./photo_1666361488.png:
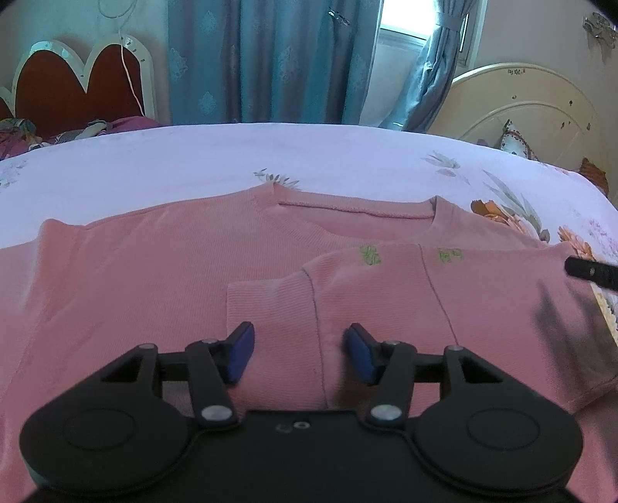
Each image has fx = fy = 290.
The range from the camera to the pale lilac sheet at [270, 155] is 0.307 m.
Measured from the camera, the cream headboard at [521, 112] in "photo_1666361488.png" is 0.972 m away.
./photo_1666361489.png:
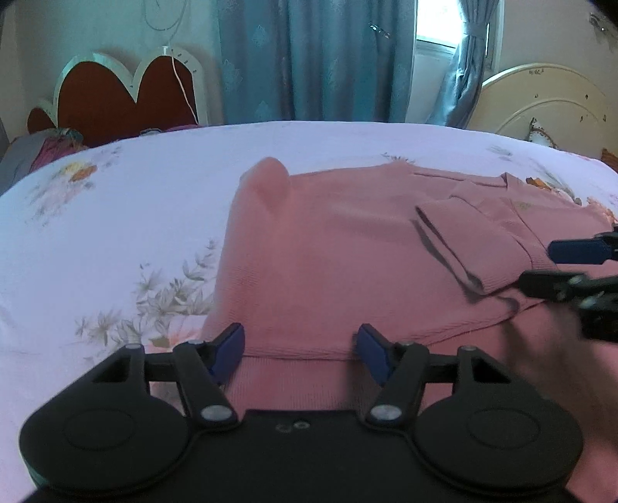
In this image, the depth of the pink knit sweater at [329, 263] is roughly 0.190 m.
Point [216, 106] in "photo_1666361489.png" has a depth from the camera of 1.184 m.
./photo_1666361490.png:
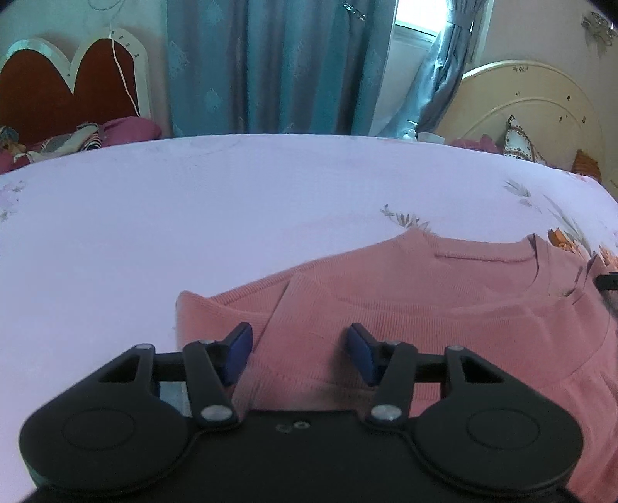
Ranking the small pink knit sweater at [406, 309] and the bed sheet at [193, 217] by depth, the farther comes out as the bed sheet.
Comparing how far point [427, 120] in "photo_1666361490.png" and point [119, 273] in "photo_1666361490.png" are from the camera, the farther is point [427, 120] in "photo_1666361490.png".
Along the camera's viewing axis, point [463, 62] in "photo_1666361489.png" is 0.905 m out.
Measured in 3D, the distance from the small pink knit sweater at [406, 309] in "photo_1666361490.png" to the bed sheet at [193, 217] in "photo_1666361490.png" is 0.173 m.
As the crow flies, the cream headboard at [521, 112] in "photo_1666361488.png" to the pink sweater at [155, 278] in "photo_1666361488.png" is 1.616 m.
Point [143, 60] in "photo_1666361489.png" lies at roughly 0.972 m from the camera.
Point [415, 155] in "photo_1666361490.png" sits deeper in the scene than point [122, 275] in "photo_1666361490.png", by 0.157 m.
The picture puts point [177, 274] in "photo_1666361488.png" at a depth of 0.178 m.
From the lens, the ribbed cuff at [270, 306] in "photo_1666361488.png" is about 0.167 m away.
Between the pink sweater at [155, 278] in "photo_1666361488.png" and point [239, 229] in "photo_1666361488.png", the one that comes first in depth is the pink sweater at [155, 278] in "photo_1666361488.png".
